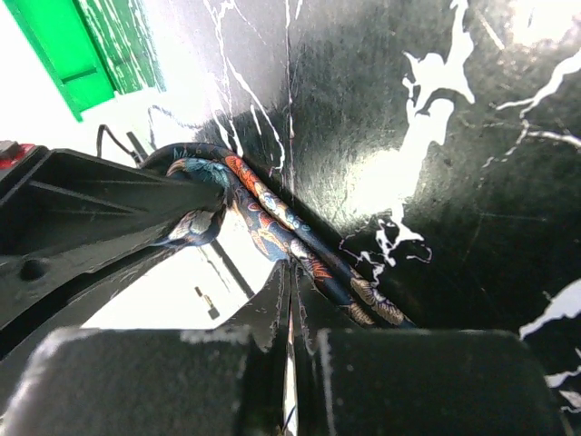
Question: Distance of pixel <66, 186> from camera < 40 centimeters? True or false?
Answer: true

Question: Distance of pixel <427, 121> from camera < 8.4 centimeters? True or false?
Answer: true

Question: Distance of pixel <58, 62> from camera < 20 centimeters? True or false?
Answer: false

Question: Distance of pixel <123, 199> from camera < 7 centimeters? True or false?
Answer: false

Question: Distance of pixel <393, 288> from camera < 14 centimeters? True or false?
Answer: true

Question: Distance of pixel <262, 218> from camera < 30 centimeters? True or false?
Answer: true

